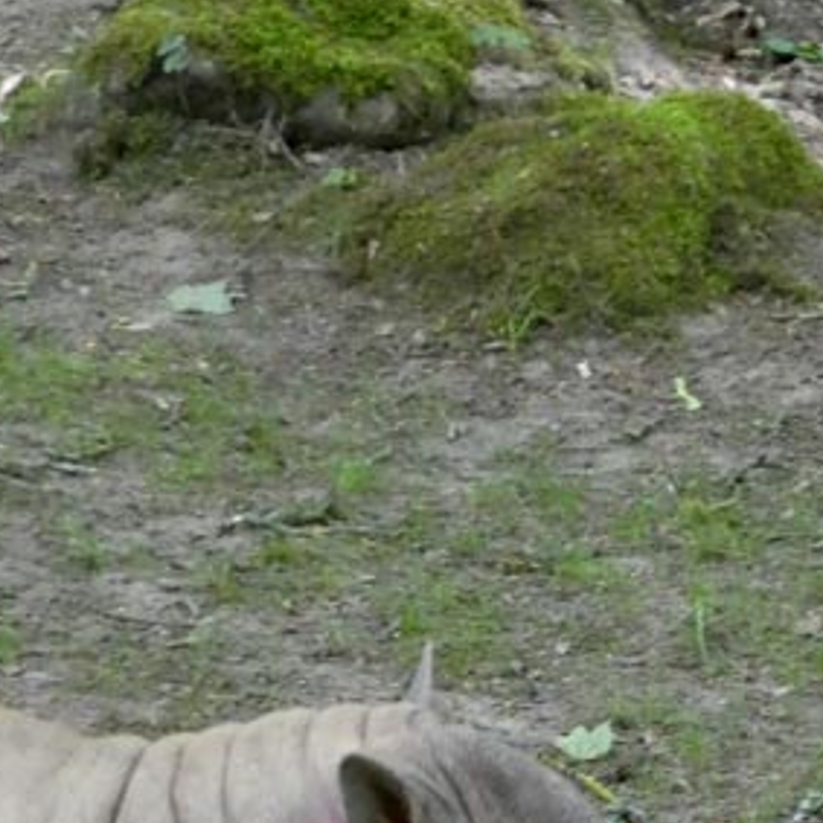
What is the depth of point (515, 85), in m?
12.102
